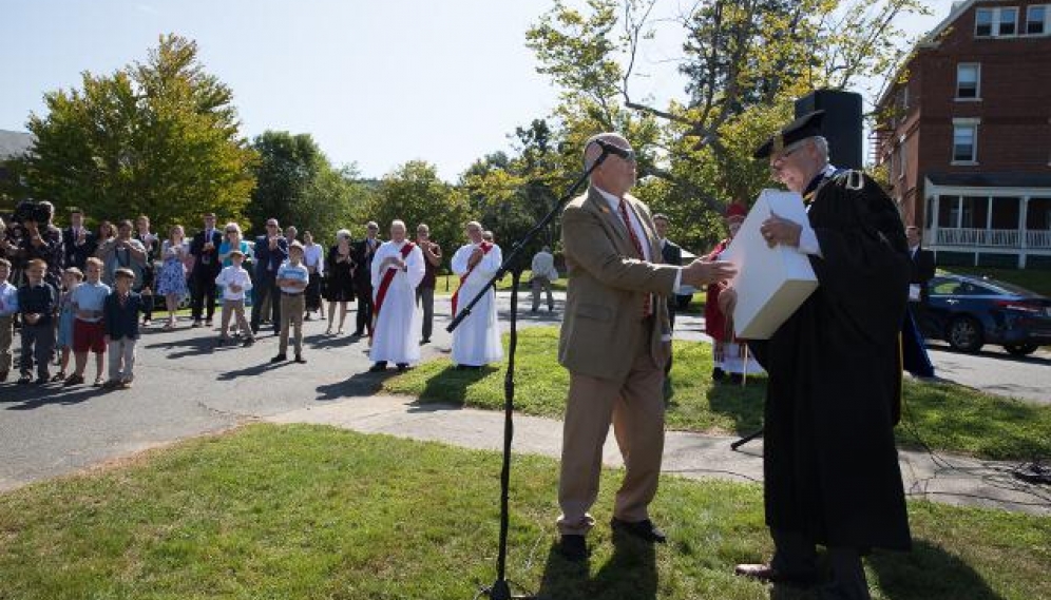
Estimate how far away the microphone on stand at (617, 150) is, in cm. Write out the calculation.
Edges: (594, 141), (634, 157)
Actual size ≈ 23.5 cm
Size in pixels = sqrt((634 - 594)^2 + (157 - 141)^2) = 43 px
Focal length ≈ 770 px
Depth = focal length * actual size / size in pixels = 770 * 23.5 / 43 = 420.8 cm
